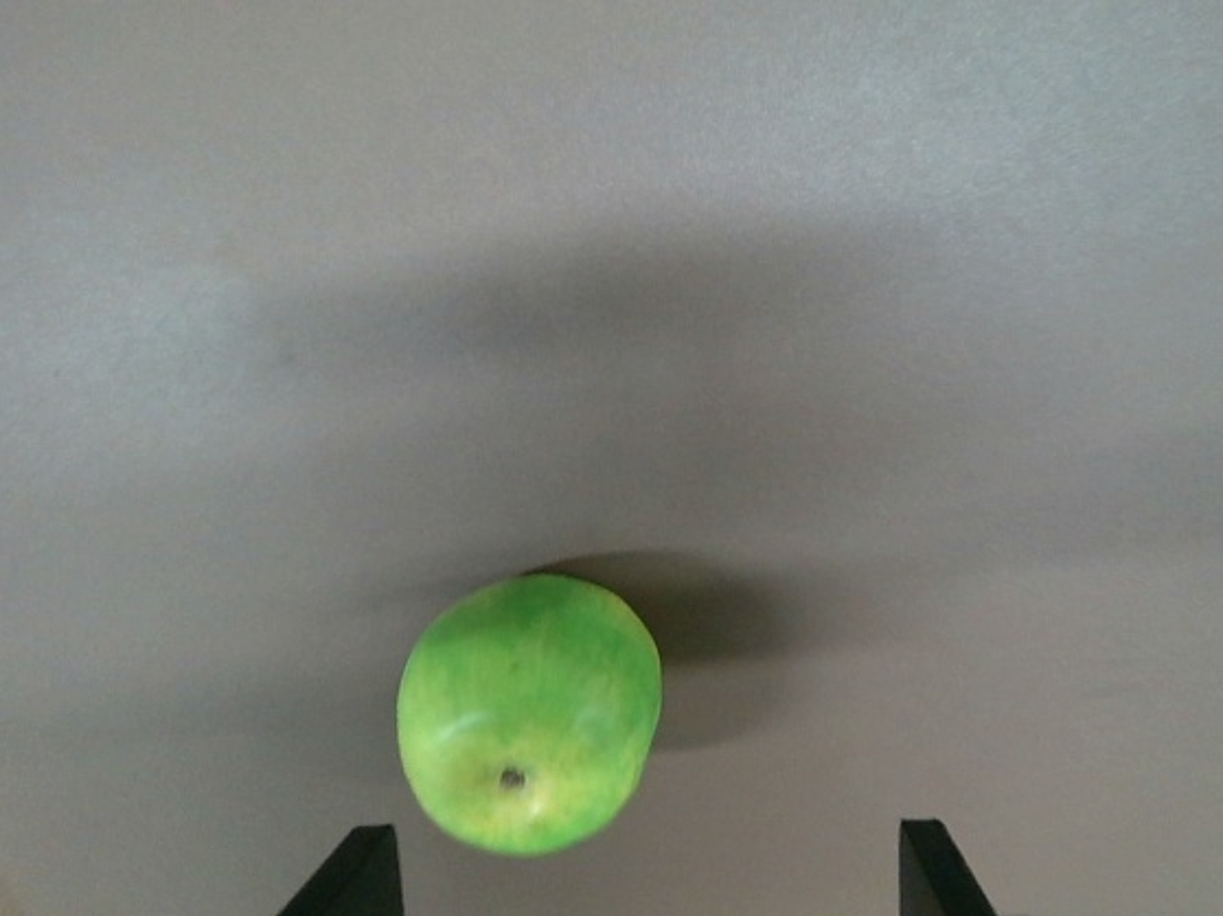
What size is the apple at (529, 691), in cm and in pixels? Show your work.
Real size ≈ 8.3 cm
Opposite edges: (529, 575), (529, 853)
Size in pixels = 853 - 575 = 278 px
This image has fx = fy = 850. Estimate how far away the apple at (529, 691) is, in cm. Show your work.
Distance = focal length * real size / size in pixels = 850 * 8.3 / 278 = 25.4 cm
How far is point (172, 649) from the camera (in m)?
0.31
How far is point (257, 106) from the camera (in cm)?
24.2
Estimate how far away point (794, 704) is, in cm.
29.3
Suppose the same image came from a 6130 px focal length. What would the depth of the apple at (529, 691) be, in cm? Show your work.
Distance = focal length * real size / size in pixels = 6130 * 8.3 / 278 = 183.0 cm
